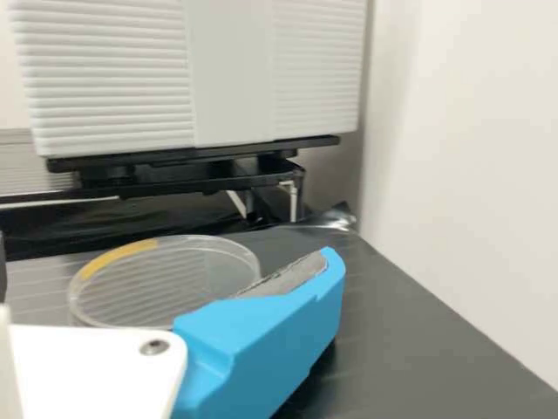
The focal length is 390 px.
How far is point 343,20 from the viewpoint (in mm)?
402

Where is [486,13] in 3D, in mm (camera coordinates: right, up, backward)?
(157, 147, -297)

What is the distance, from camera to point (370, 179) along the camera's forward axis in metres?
0.48

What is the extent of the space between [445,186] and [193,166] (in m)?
0.28

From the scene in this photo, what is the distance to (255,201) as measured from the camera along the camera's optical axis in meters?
0.73

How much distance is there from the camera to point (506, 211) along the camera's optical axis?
1.015 ft

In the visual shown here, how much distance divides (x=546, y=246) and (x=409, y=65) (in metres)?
0.20

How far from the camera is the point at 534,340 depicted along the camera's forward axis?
30.6 cm

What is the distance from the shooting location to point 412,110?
389 mm

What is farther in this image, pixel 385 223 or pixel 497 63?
pixel 385 223

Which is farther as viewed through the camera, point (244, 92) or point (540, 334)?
point (244, 92)

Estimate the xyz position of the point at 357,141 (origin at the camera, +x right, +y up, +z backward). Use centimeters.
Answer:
(9.8, 8.3, -48.9)

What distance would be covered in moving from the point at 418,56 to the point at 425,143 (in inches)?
3.21

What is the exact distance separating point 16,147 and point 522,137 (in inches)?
28.31

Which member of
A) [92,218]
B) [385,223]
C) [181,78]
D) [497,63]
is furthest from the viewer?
[92,218]

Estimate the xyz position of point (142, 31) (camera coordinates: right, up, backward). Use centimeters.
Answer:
(-11.0, 14.3, -31.9)

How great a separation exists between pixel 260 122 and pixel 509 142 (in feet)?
0.72

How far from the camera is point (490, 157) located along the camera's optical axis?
1.031ft

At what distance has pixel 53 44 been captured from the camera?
0.29m

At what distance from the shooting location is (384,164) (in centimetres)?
44.6

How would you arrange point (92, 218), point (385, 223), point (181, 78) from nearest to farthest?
1. point (181, 78)
2. point (385, 223)
3. point (92, 218)

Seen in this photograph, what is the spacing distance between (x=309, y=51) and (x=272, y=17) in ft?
0.17

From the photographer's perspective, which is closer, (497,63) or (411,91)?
(497,63)
